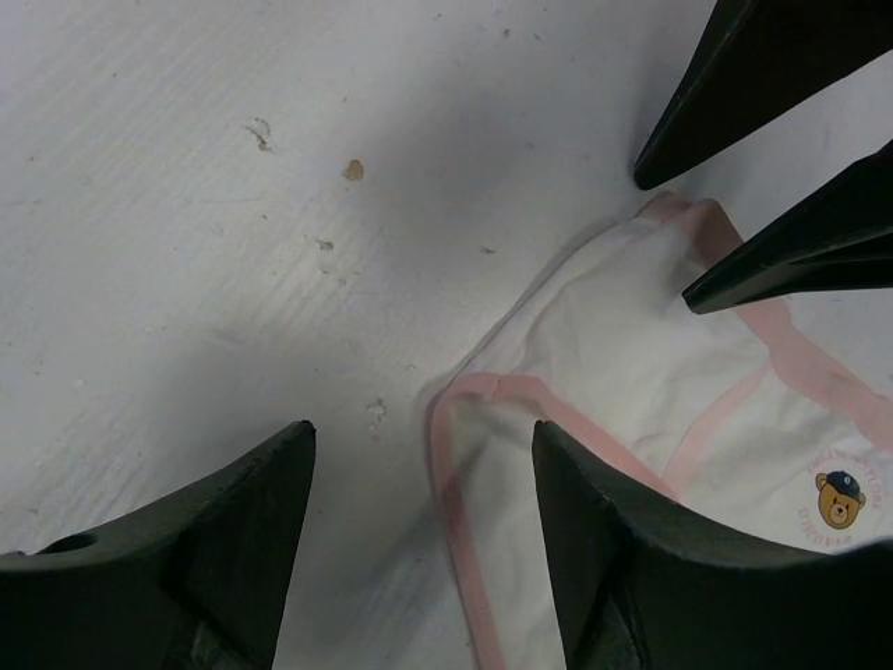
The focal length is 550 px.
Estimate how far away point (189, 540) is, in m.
0.075
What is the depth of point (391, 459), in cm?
15.9
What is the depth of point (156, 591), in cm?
6.6
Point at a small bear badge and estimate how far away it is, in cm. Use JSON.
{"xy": [842, 499], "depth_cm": 21.5}
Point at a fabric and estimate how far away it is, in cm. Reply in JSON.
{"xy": [723, 411], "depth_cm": 19.9}
